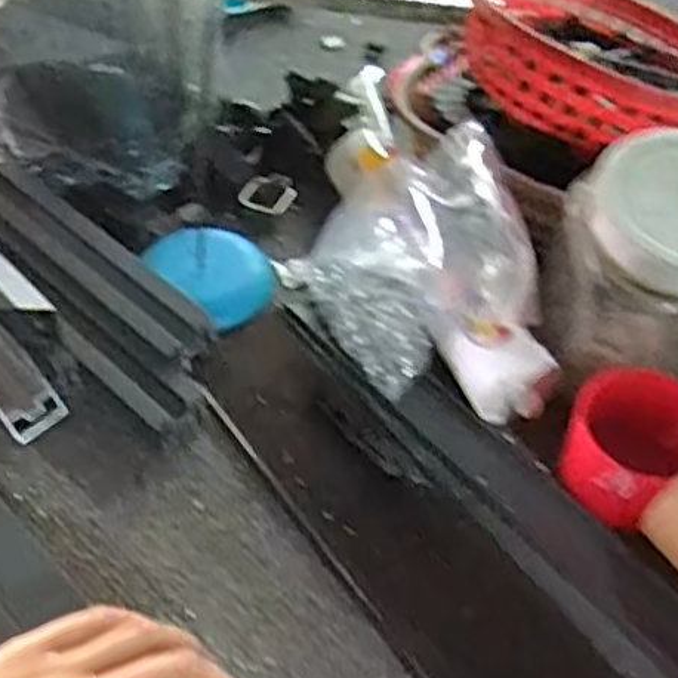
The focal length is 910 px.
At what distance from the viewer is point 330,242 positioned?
53.1 centimetres

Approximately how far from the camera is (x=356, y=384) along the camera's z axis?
524mm

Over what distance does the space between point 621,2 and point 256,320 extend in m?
0.33

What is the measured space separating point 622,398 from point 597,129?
0.502 feet

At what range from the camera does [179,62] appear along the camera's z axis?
0.56m

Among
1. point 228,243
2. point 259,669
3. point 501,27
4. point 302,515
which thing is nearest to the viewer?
point 259,669

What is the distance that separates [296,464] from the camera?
485 millimetres

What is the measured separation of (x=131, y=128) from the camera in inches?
22.86

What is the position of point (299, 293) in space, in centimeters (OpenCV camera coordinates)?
(-2.5, -2.8, 56.3)

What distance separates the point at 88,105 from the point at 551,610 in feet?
1.33

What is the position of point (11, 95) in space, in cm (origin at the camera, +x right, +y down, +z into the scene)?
(-21.8, -16.2, 58.4)

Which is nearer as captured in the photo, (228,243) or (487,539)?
(487,539)

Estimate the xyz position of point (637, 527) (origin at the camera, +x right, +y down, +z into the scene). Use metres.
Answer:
(0.141, 0.089, 0.448)

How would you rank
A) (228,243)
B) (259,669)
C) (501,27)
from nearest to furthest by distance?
(259,669)
(501,27)
(228,243)

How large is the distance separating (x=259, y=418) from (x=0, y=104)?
0.28 m

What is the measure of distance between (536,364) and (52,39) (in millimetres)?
352

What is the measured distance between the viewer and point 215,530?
18.17 inches

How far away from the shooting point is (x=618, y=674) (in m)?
0.42

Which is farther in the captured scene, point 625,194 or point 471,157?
point 471,157

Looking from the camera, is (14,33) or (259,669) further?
(14,33)

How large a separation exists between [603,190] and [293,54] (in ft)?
1.25

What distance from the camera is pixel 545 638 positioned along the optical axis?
43.0 cm

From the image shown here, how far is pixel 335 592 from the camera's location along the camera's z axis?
44.6 centimetres
